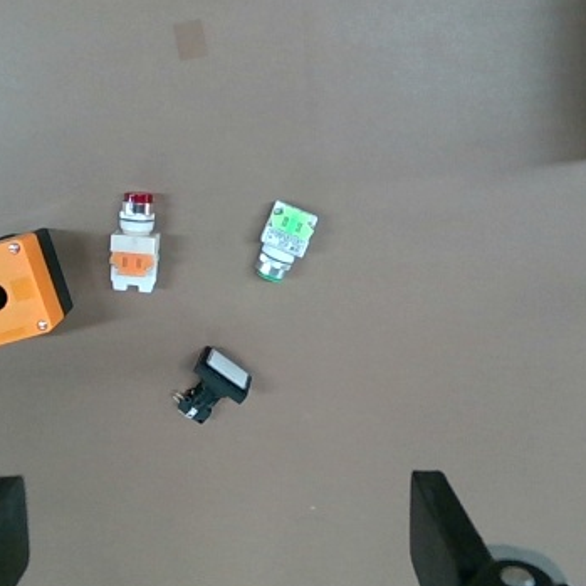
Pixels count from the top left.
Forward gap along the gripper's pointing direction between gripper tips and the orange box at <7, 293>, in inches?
13.3 inches
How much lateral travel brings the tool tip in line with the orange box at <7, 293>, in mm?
left 188 millimetres
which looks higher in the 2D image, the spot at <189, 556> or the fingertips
the fingertips
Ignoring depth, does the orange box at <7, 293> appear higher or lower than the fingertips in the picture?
higher
